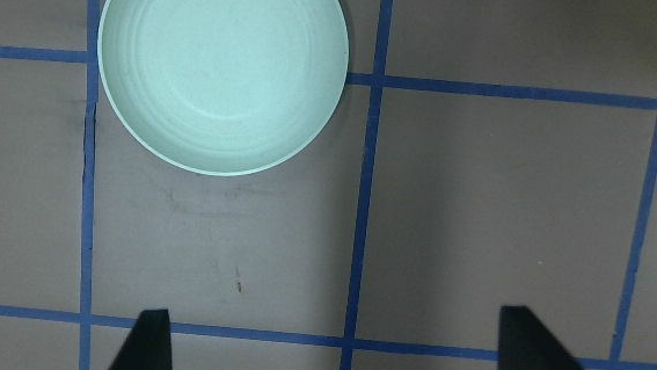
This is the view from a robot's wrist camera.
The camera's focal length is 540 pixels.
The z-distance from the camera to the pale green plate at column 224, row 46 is 0.449 m.
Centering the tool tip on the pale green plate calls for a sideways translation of 0.067 m left.
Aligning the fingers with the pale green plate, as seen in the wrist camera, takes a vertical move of 0.094 m up.
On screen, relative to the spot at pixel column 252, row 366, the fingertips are higher.
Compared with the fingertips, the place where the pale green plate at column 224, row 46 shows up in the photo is higher.
